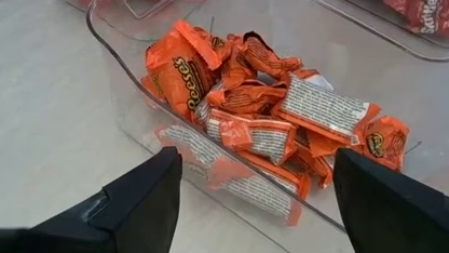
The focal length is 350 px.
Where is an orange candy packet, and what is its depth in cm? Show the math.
Pixel: (263, 61)
Edge pixels: (244, 44), (289, 70)
Span in pixels = sqrt((289 - 244)^2 + (70 - 44)^2) = 52 px
Physical span ≈ 4.5 cm
Depth = focal length * physical span / span in pixels = 350 * 4.5 / 52 = 30.3 cm
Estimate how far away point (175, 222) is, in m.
0.098
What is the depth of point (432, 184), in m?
0.301
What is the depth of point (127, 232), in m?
0.064
